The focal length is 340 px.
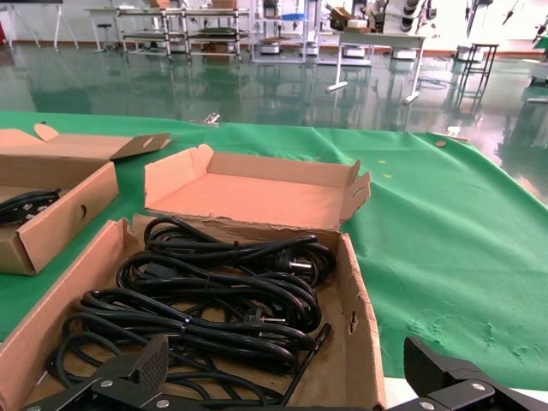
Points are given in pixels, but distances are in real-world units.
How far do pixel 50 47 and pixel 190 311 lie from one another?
6.390 m

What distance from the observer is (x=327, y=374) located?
26.0 cm

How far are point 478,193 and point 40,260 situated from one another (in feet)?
1.884

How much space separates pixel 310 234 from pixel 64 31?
6.051 m

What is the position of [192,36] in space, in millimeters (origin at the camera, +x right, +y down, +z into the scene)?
(-1197, -2445, 4780)

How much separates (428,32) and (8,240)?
3367 mm

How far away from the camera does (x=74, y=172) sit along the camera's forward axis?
50.3 centimetres

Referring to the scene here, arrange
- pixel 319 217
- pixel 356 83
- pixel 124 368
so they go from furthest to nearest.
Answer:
pixel 356 83 → pixel 319 217 → pixel 124 368

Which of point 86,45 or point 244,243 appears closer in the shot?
point 244,243

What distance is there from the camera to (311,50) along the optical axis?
490.6cm

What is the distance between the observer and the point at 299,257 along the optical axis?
0.331m

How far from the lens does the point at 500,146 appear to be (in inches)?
96.34

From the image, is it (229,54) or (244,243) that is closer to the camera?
(244,243)

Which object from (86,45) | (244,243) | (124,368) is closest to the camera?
(124,368)

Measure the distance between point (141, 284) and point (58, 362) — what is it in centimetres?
8.6

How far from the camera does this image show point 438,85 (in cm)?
372.5

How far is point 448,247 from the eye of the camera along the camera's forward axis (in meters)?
0.393

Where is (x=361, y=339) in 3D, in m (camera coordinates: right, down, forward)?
(0.062, 0.095, 0.240)

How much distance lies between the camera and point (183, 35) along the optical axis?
476.2 cm

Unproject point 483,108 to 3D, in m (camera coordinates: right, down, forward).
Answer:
(1.963, -0.931, 3.139)

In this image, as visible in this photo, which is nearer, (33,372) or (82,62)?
(33,372)

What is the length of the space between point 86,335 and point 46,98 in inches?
154.46

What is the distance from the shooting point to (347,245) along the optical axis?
315mm
